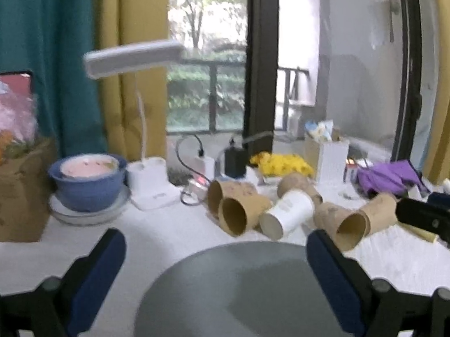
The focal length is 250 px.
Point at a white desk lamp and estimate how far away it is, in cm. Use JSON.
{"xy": [149, 183], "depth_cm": 52.3}
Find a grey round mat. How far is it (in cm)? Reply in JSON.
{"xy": [244, 315], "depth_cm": 25.7}
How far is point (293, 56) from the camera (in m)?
0.692
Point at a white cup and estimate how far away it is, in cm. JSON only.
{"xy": [287, 213], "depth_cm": 39.7}
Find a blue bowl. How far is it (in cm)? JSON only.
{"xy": [88, 184], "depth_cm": 39.5}
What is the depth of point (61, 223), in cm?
40.7
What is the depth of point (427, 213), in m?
0.120
